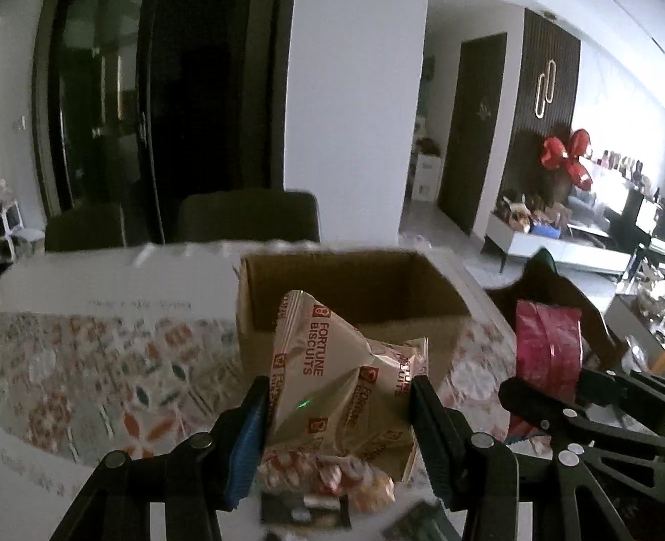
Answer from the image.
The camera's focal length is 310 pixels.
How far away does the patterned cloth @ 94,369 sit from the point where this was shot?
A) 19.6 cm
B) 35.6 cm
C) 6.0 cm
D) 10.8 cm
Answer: B)
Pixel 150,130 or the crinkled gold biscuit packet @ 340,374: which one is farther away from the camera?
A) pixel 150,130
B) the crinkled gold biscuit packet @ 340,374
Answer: A)
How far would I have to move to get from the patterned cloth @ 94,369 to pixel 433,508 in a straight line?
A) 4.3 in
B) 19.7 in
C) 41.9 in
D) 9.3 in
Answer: B)
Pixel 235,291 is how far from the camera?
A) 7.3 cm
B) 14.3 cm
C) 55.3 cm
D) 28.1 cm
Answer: C)
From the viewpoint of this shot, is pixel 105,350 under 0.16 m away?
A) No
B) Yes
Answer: A)
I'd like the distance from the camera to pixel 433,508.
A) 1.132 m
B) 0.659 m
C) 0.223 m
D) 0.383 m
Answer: C)
